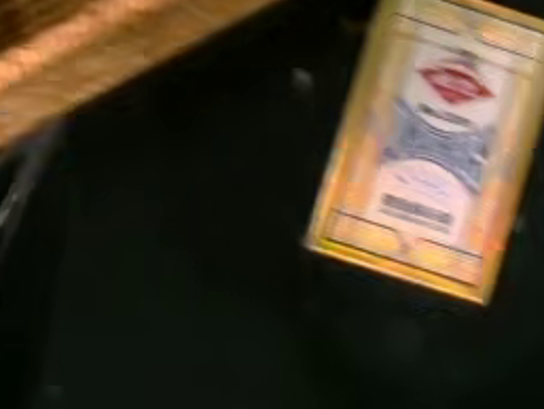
**Question:** Guess the length of the shiny card box at [445, 107].
**Answer:** ~93 mm

**Question:** What's the shiny card box at [445, 107]'s width?
**Answer:** ~62 mm

**Question:** From the camera, how far is the shiny card box at [445, 107]?
**Answer:** ~221 mm

